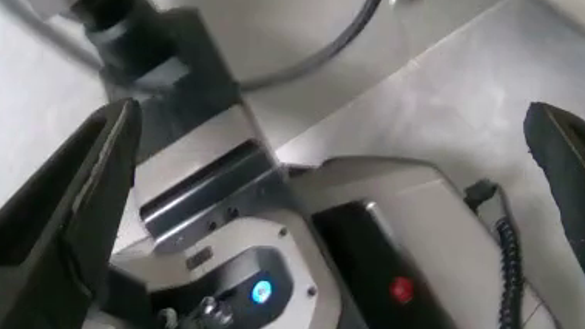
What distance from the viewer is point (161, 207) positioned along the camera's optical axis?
1.947ft

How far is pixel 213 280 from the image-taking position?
56.2 centimetres

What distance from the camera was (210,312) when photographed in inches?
21.90

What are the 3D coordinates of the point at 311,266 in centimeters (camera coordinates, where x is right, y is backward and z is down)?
(2.0, -53.0, 10.4)

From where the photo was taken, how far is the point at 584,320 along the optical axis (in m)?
0.720

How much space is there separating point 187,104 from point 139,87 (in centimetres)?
7.9

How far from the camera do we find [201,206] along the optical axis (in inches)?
23.77

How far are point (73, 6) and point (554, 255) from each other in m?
0.745

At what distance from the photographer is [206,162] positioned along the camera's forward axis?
0.596 metres

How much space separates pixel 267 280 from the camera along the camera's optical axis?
21.55 inches

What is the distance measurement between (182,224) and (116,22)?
259mm

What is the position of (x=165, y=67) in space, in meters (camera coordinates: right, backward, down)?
(-0.168, -0.672, -0.130)

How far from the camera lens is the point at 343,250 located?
813 mm

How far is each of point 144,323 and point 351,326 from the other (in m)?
0.205

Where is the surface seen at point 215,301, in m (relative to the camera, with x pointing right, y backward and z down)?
(-0.082, -0.557, 0.147)

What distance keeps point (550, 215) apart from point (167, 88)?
24.17 inches

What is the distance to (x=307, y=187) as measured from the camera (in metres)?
0.861
